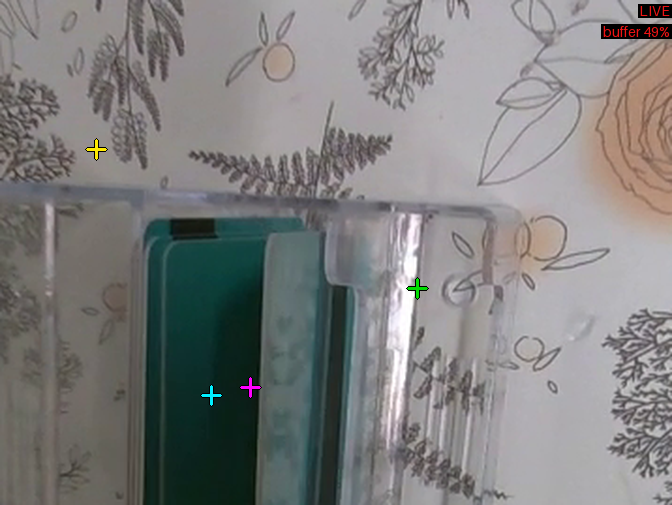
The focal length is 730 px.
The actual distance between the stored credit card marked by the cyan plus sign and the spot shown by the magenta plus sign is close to 0.7 centimetres.
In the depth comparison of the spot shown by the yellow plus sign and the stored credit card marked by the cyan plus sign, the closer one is the stored credit card marked by the cyan plus sign.
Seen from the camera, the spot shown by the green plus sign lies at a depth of 17.2 centimetres.
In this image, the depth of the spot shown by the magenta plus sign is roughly 11.5 centimetres.
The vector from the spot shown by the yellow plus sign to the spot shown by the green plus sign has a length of 9.0 centimetres.
